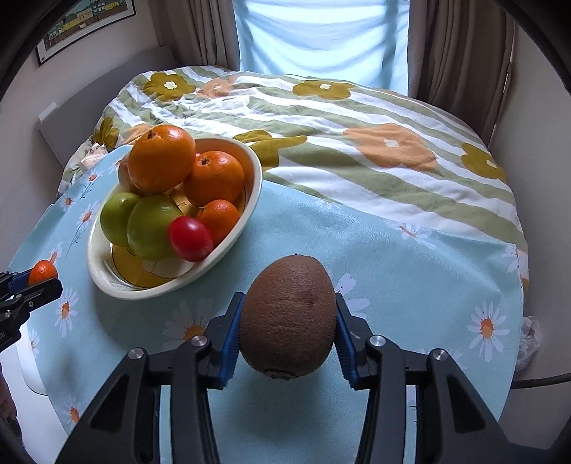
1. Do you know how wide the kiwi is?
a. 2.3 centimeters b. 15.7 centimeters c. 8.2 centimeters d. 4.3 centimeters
d.
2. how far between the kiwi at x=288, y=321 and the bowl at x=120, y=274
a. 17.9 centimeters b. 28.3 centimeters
a.
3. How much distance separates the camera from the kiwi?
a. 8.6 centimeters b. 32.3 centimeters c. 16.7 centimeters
a.
